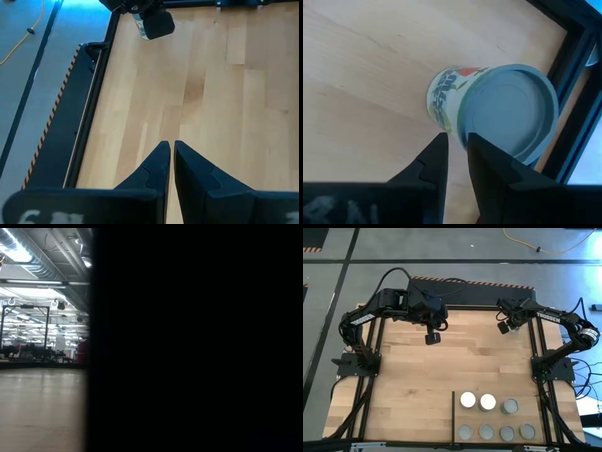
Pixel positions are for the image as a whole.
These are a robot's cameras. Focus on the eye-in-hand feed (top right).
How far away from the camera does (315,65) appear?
0.146 m

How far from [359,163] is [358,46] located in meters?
0.100

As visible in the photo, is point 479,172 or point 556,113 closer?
point 479,172

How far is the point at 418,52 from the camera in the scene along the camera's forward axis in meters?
0.172

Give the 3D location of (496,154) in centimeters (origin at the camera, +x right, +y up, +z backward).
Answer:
(1.7, -1.7, -8.2)

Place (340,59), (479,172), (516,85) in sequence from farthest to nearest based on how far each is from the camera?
(340,59), (516,85), (479,172)

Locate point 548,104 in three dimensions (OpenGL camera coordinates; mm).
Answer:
(62, 5, -134)

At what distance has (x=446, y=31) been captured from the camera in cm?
17.7

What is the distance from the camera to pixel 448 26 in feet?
0.579

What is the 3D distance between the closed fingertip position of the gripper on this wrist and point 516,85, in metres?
0.052

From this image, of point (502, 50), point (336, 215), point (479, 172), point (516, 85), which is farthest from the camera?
point (502, 50)

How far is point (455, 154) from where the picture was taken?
204mm

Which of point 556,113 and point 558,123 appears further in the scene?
point 558,123

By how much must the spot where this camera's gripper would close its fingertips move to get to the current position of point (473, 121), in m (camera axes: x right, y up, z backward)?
(0.010, 0.013, -0.008)

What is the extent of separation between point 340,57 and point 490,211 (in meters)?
0.150

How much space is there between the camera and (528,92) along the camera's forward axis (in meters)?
0.129

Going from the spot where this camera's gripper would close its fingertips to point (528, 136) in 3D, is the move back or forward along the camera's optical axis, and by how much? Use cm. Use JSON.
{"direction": "forward", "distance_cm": 2.5}

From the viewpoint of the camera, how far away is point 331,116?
0.156 metres

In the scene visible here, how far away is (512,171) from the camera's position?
6.8 cm

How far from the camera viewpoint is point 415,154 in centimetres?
18.9

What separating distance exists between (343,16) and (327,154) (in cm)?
11.2

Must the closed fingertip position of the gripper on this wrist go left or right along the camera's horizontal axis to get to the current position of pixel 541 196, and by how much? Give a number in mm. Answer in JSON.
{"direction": "right", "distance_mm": 18}

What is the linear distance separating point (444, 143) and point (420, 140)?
10.0 centimetres

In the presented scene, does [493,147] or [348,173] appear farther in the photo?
[348,173]

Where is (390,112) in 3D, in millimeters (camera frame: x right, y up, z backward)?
(-55, 0, -173)

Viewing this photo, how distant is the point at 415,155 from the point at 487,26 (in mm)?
140

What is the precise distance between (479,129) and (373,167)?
0.365 feet
